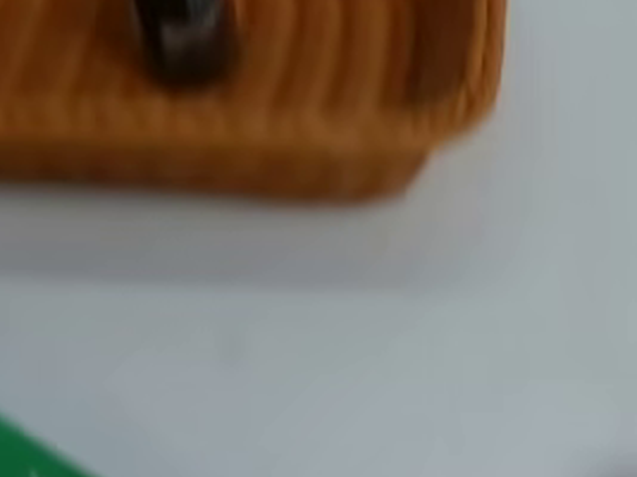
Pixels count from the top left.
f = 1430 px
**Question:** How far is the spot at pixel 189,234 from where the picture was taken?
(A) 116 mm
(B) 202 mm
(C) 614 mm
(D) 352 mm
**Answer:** (C)

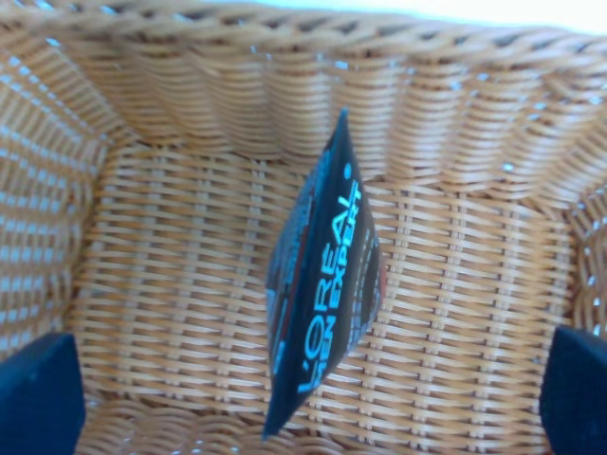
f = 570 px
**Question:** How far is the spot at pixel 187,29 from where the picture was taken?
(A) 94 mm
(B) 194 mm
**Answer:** (B)

